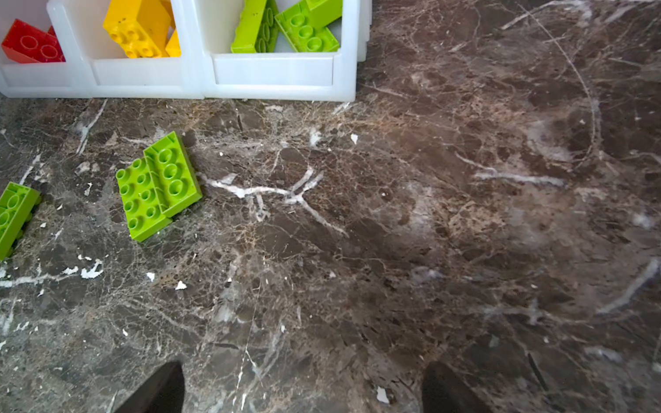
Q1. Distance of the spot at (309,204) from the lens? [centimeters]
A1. I'd estimate 21.3 centimeters.

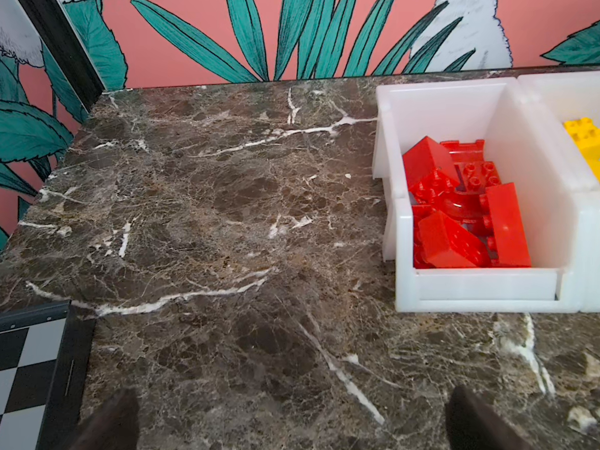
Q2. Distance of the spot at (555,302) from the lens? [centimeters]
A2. I'd estimate 23.8 centimeters.

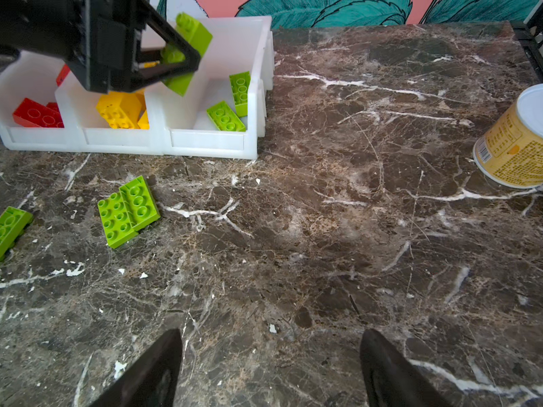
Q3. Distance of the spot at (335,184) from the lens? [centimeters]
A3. I'd estimate 27.6 centimeters.

